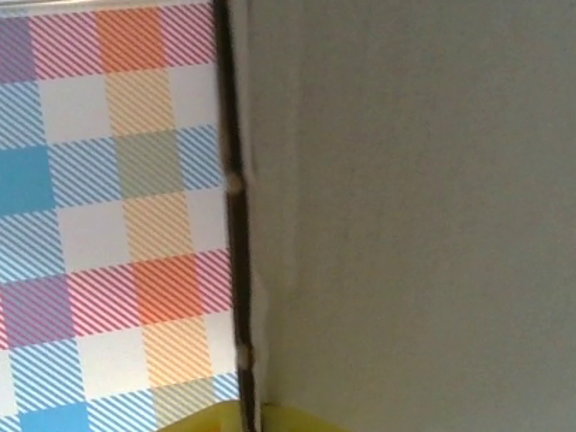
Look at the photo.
How far from the camera would you say the spot at pixel <224, 385> is?
(A) 30.5 inches (B) 4.3 inches (C) 15.9 inches (D) 8.3 inches
A
What's the camera depth reading for the spot at pixel <65, 353>?
(A) 28.4 inches (B) 16.0 inches (C) 9.0 inches
A
If you measured straight from the spot at pixel <224, 385> to the spot at pixel <198, 101> with a ruler, what would you get?
(A) 7.2 inches (B) 3.3 inches (C) 1.5 inches (D) 15.8 inches
D
Between the spot at pixel <198, 101> and the spot at pixel <302, 427>, which is nearer the lens?
(A) the spot at pixel <302, 427> (B) the spot at pixel <198, 101>
A
How far is the spot at pixel <92, 329> from me, looking through this camera?
(A) 13.5 inches (B) 28.8 inches (C) 6.4 inches (D) 61.1 inches
B
How far from the camera would you say the spot at pixel <94, 247> is?
(A) 14.0 inches (B) 28.9 inches
B
Camera distance of the spot at pixel <30, 350>?
(A) 14.0 inches (B) 7.0 inches (C) 27.9 inches
C
